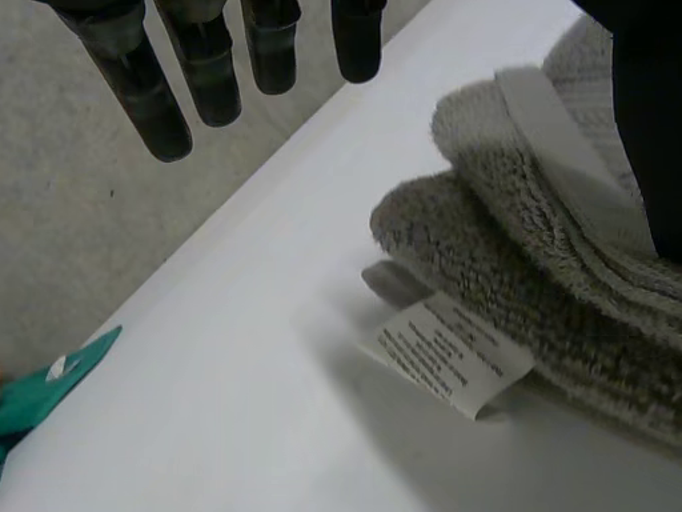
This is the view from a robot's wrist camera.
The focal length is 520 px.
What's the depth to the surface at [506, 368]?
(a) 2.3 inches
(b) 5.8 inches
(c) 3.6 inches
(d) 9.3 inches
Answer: (b)
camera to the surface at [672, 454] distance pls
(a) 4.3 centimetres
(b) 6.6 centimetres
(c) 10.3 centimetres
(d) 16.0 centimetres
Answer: (c)
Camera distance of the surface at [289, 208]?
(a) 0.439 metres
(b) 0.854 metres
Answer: (a)
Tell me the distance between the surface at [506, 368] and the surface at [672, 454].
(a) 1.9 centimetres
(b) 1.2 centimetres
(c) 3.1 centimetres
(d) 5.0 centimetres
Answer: (d)
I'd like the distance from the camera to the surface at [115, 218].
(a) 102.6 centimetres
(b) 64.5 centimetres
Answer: (b)
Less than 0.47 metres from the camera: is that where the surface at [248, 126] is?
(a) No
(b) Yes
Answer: (a)
